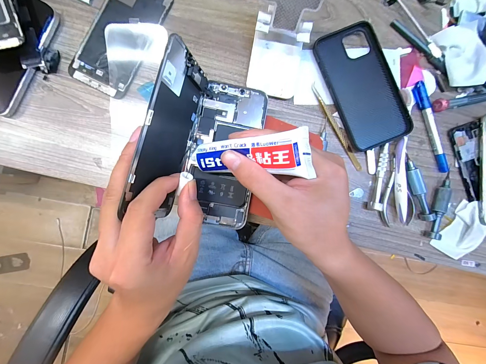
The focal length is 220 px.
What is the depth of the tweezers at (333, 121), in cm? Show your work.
Opposite edges: (312, 83), (360, 170)
Real size across the view ≈ 13.8 cm
Size in pixels = √((360 − 312)² + (170 − 83)²) = 99 px
Distance = focal length × real size / size in pixels = 220 × 13.8 / 99 = 30.7 cm
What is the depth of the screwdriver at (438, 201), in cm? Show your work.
Opposite edges: (449, 171), (432, 239)
Real size across the view ≈ 9.8 cm
Size in pixels = √((449 − 432)² + (239 − 171)²) = 70 px
Distance = focal length × real size / size in pixels = 220 × 9.8 / 70 = 30.8 cm
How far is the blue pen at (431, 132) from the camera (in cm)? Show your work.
Opposite edges: (416, 82), (447, 172)
Real size across the view ≈ 13.4 cm
Size in pixels = √((447 − 416)² + (172 − 82)²) = 95 px
Distance = focal length × real size / size in pixels = 220 × 13.4 / 95 = 31.0 cm
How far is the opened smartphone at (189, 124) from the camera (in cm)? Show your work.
Opposite edges: (174, 34), (120, 220)
Real size across the view ≈ 18.9 cm
Size in pixels = √((174 − 120)² + (220 − 34)²) = 194 px
Distance = focal length × real size / size in pixels = 220 × 18.9 / 194 = 21.4 cm
